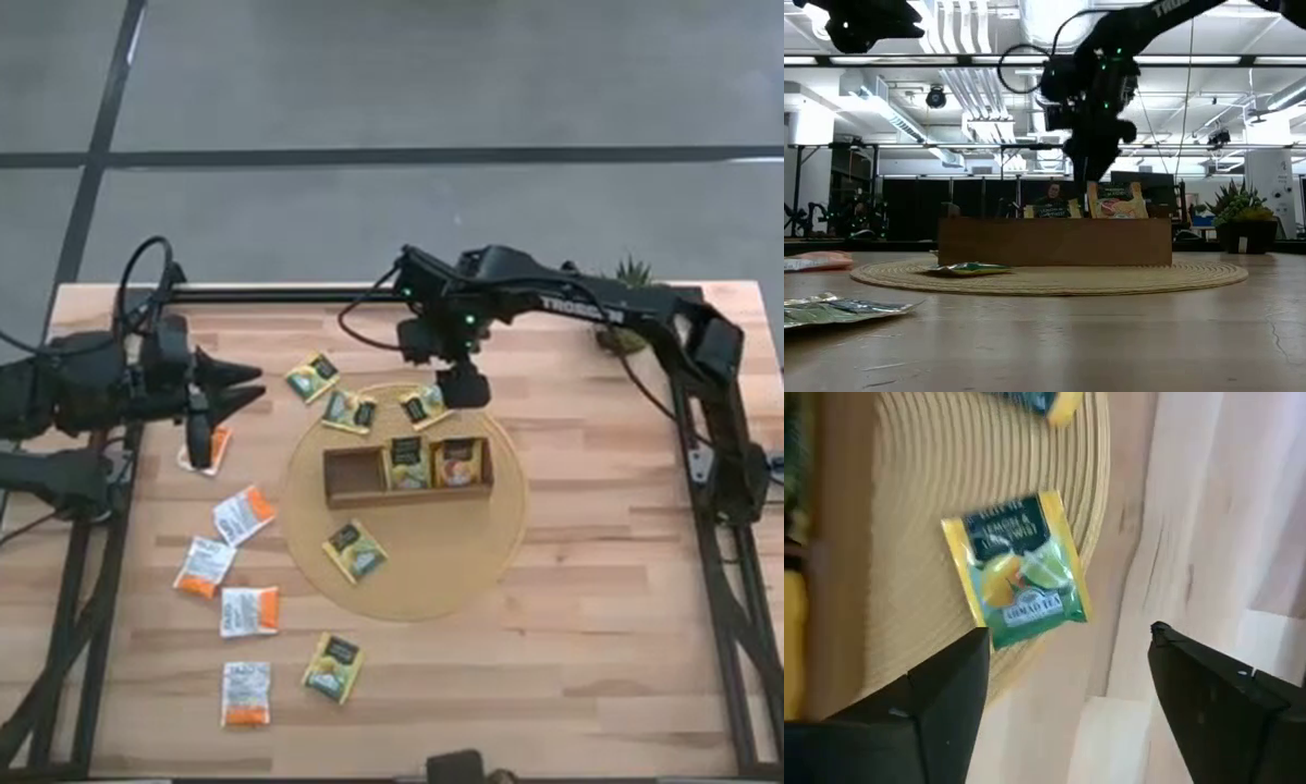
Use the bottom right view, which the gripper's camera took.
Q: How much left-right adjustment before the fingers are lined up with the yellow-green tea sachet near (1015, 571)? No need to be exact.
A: For the yellow-green tea sachet near (1015, 571): 25 millimetres left.
